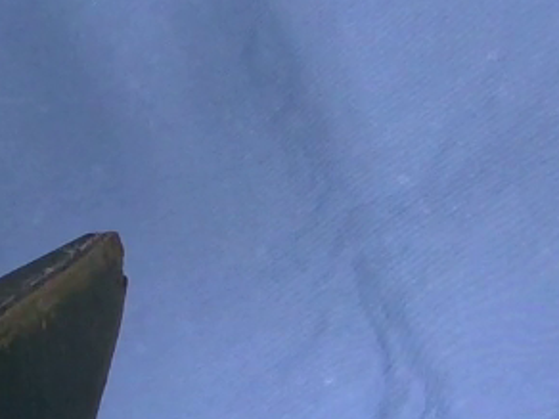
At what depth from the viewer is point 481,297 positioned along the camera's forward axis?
254 mm

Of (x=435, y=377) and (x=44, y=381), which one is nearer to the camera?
(x=44, y=381)

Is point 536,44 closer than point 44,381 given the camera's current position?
No

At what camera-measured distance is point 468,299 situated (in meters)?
0.254

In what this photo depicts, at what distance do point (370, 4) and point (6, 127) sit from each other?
103 millimetres

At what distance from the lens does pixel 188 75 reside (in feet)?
0.745

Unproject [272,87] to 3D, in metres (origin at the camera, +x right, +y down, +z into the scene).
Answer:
(-0.001, -0.034, 0.231)

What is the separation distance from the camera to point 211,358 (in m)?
0.245

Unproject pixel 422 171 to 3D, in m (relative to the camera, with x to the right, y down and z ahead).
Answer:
(0.043, -0.012, 0.243)

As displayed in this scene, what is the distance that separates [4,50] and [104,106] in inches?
1.10

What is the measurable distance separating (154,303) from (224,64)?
0.070 m

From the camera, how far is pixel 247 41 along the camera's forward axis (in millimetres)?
227

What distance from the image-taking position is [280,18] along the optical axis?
0.746 feet

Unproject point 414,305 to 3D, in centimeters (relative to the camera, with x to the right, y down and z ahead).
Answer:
(4.2, 2.9, 25.1)

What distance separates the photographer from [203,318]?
0.794 feet

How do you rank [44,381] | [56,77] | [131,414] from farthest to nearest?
1. [131,414]
2. [56,77]
3. [44,381]

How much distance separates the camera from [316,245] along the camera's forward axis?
0.242m

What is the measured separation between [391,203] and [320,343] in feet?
0.153

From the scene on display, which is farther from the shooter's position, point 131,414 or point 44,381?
point 131,414

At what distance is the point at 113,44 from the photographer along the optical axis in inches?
8.77

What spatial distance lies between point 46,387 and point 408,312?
148 mm

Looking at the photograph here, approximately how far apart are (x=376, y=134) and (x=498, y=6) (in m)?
0.053

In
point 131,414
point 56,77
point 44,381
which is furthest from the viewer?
point 131,414
